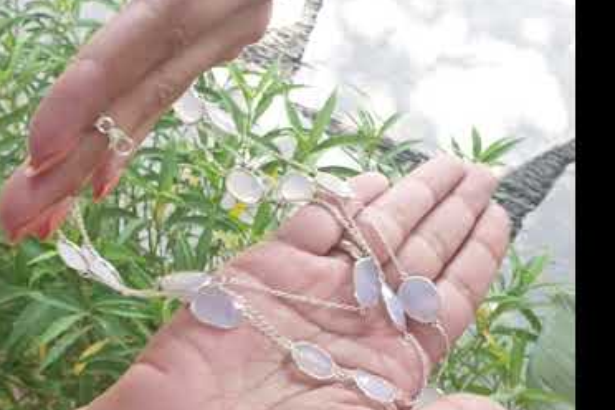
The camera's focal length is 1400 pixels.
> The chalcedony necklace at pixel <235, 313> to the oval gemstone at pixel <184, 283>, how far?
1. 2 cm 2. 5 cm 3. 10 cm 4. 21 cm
1
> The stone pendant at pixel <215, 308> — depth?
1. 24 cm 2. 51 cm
2
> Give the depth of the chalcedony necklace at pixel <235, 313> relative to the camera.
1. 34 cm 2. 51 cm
2
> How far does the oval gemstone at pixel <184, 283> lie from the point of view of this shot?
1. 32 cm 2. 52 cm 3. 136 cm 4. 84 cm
2
